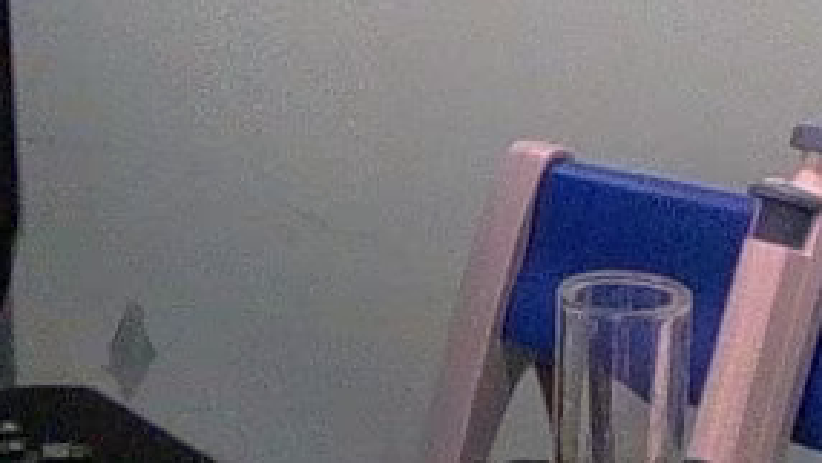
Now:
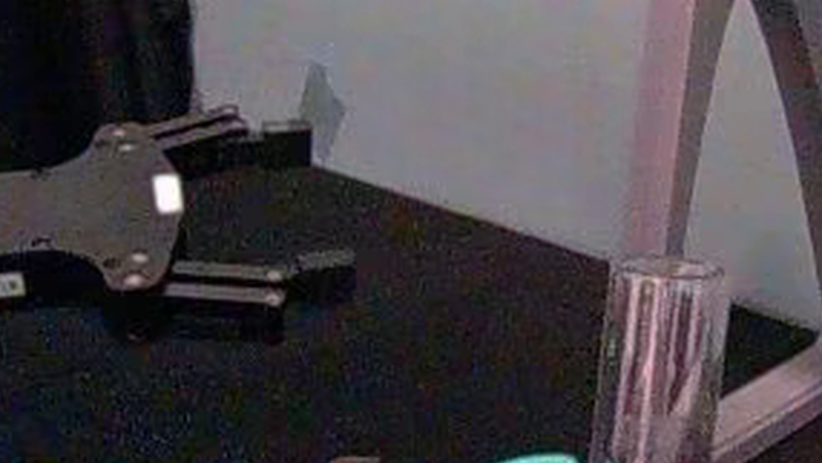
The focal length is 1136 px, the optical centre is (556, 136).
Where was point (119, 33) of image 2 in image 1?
out of view
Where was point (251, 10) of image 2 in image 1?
[80, 235]
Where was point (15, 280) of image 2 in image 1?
out of view
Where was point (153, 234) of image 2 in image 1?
out of view
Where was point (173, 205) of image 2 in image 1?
out of view
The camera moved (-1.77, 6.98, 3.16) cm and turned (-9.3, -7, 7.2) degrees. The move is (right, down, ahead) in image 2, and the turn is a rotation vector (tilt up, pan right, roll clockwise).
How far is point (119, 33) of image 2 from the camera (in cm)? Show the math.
In image 1: out of view, so can't triangulate
Depth by eye ≈ 95.6 cm
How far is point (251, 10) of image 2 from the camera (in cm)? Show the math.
In image 1: (80, 235)
Lens distortion: small
With the camera's turn undone = (80, 235) rotated by (9.3, 7, -7.2) degrees = (242, 98)
Parallax in y = 98 - 10 = 88 px
Pixels from centre = 98 - 136 = -38 px
Depth = (focal length × move down - pixels from centre × move ahead) / parallax = (1136 × 6.98 - (-38) × 3.16) / 88 = (7929.28 - (-120.08)) / 88 = 8049.36 / 88 = 91.5 cm
